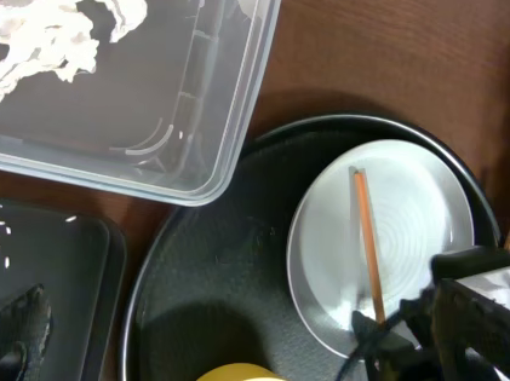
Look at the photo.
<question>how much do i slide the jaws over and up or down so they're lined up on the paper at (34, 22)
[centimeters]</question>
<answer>12.2 left; 4.7 up</answer>
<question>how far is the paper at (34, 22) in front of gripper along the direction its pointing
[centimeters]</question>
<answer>16.9</answer>
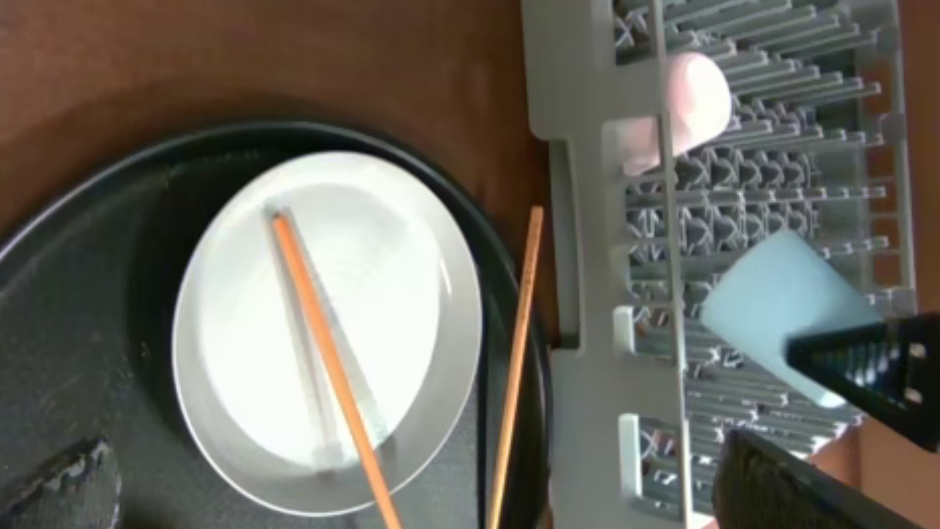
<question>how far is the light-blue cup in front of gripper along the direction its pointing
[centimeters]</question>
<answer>23.9</answer>
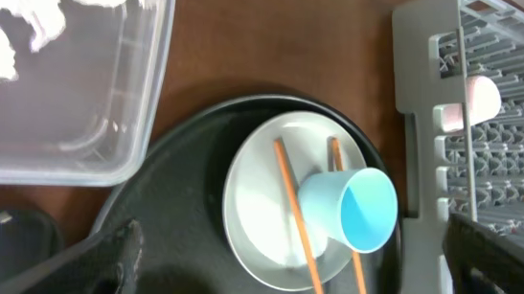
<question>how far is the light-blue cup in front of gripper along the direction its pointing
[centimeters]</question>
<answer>18.2</answer>
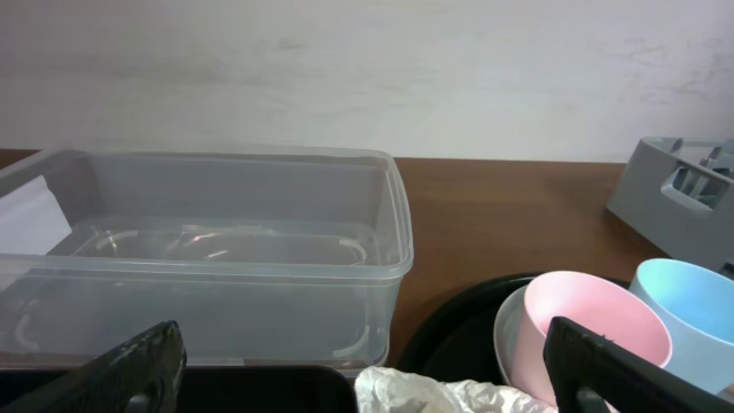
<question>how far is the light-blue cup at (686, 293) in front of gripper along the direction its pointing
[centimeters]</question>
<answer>14.0</answer>
